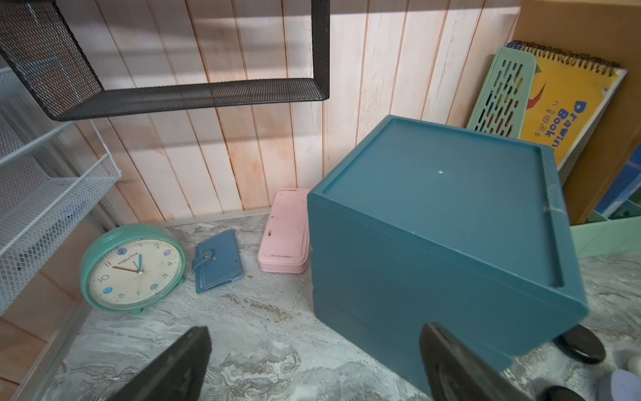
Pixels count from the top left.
[request] Sorting the image centre and the blue wallet by x descending, which comes first, the centre or the object?
1) the centre
2) the object
[reply] 1) the centre
[request] After a horizontal flip of this photo, the gripper would be on which side of the blue wallet: left or right?
1) right
2) left
[reply] 2) left
[request] As a diptych made by cutting this image in two, which panel omits the mint-green clock, right or left?
1) left
2) right
[reply] 2) right
